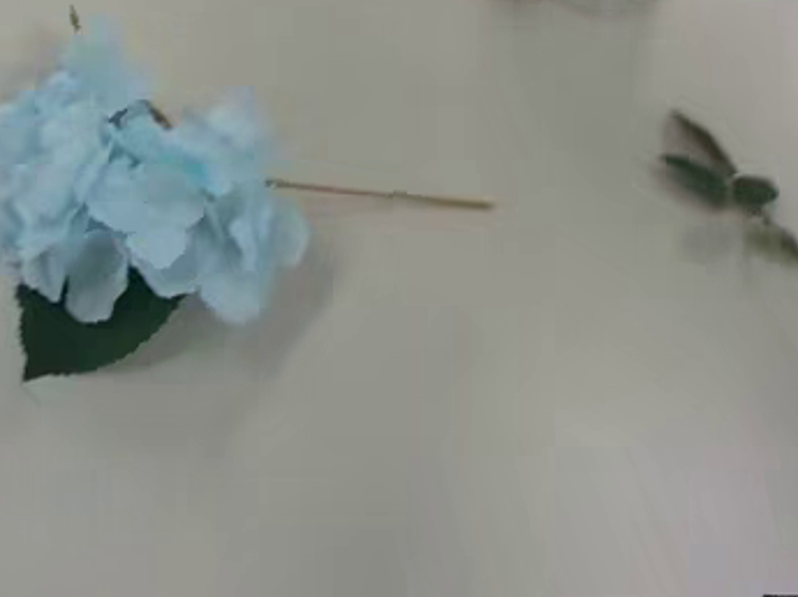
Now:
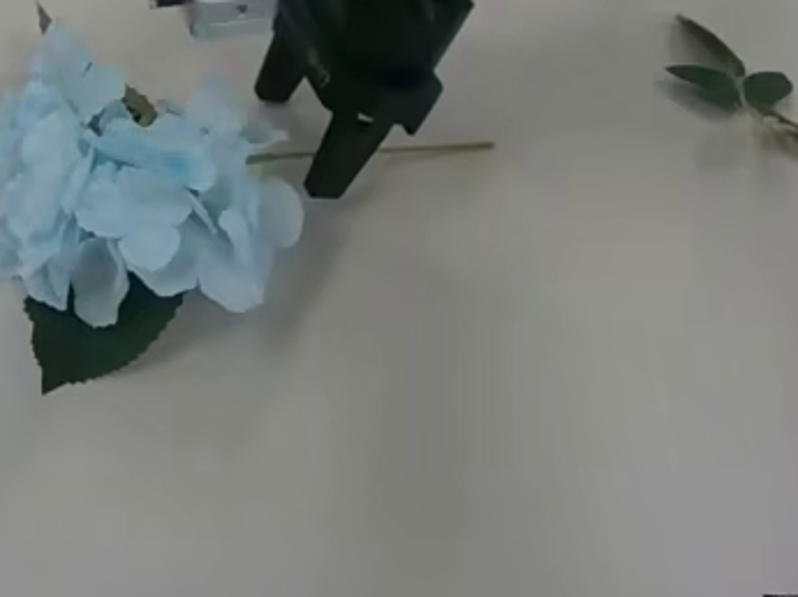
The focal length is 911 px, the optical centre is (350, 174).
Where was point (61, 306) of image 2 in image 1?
[54, 297]
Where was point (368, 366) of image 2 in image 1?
[351, 400]
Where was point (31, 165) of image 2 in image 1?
[48, 150]
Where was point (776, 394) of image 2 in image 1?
[746, 482]
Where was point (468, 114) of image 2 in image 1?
[470, 170]
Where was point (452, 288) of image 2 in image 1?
[439, 335]
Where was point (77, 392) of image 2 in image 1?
[60, 385]
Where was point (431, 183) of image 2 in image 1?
[428, 233]
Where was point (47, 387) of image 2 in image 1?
[28, 376]
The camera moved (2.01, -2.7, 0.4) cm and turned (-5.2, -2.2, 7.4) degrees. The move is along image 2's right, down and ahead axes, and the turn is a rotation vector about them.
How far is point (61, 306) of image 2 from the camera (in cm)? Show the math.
Match in image 1: (54, 297)
Lens distortion: small
With the camera's turn undone = (54, 297) rotated by (5.2, 2.2, -7.4) degrees = (107, 247)
Shift in y = 247 - 306 = -59 px
Pixels from centre = 247 - 174 = 73 px
Depth = (focal length * move down - pixels from centre * move ahead) / shift = (911 * (-2.7) - 73 * 0.4) / (-59) = (-2459.7 - 29.2) / (-59) = -2488.9 / (-59) = 42.2 cm
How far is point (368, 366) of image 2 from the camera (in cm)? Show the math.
Match in image 1: (351, 400)
Lens distortion: small
With the camera's turn undone = (351, 400) rotated by (5.2, 2.2, -7.4) degrees = (409, 310)
Shift in y = 310 - 366 = -56 px
Pixels from centre = 310 - 174 = 136 px
Depth = (focal length * move down - pixels from centre * move ahead) / shift = (911 * (-2.7) - 136 * 0.4) / (-56) = (-2459.7 - 54.4) / (-56) = -2514.1 / (-56) = 44.9 cm
